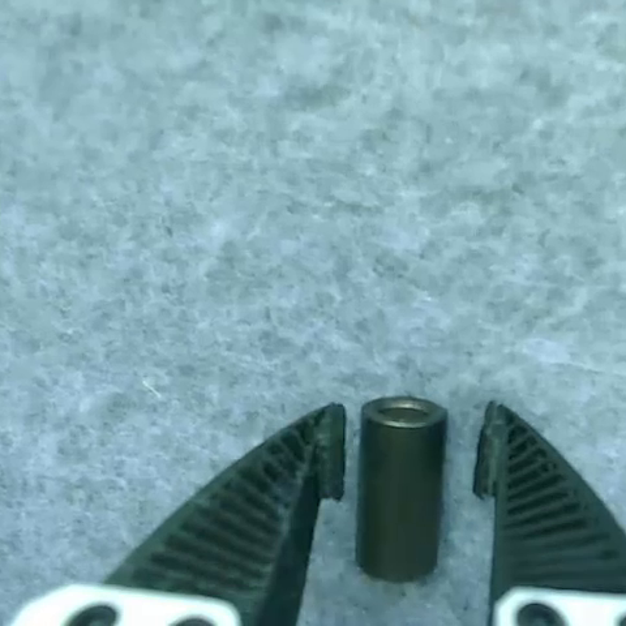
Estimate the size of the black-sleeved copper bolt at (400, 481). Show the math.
Real size ≈ 3.7 cm
Endpoints: (395, 581), (405, 397)
Size in pixels = √((405 − 395)² + (581 − 397)²) = 184 px
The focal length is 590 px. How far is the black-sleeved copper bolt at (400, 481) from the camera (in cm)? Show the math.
Distance = focal length × real size ÷ size in pixels = 590 × 3.7 ÷ 184 = 11.9 cm
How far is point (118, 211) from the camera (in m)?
0.141
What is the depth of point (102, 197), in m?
0.142
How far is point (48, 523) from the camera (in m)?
0.163
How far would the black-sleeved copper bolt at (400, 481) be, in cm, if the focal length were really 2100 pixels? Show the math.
Distance = focal length × real size ÷ size in pixels = 2100 × 3.7 ÷ 184 = 42.2 cm
